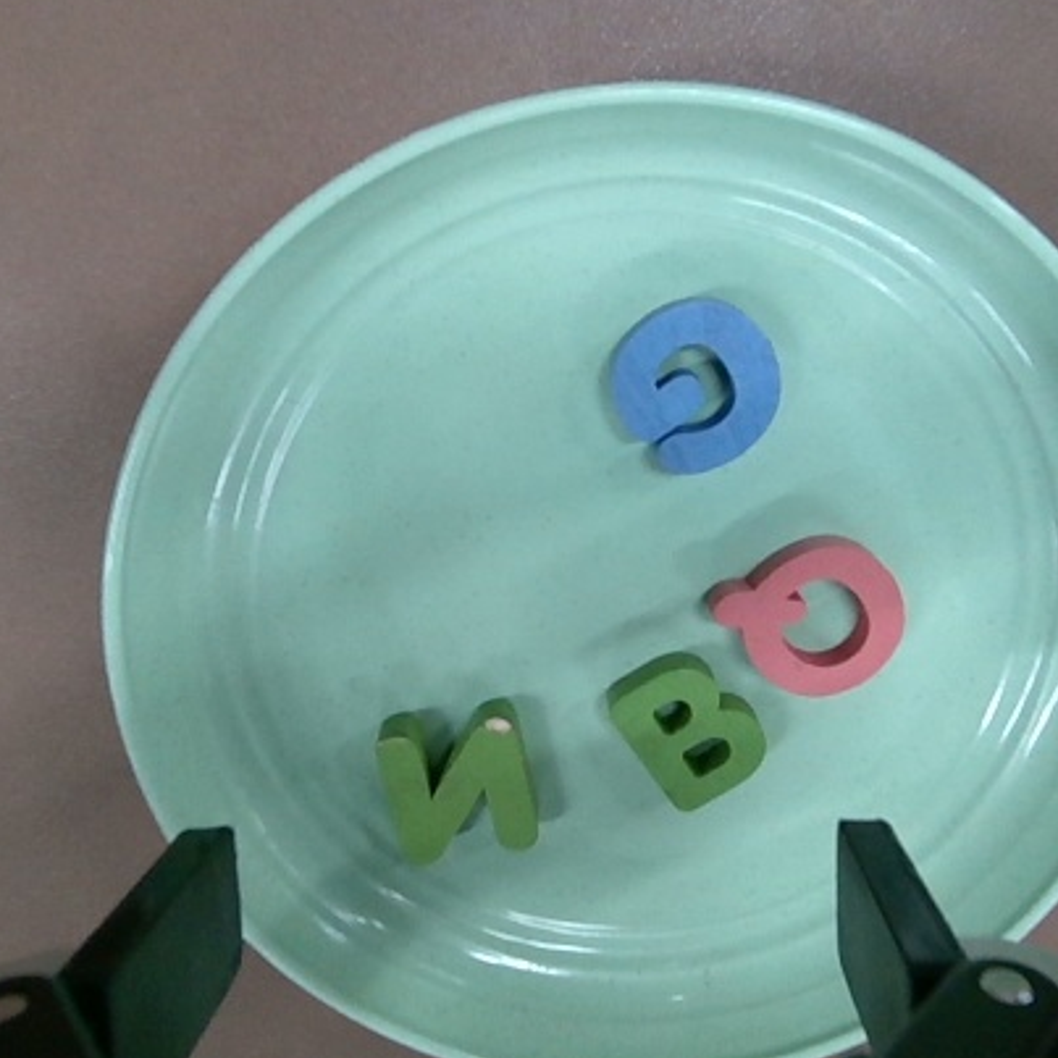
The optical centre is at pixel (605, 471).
Operator: Hey, could you tell me where the green letter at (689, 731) sits relative to the gripper camera? Give me x, y, z in mm, with the axes defined as x right, y down, z forward.
Robot: (17, 53, 208)
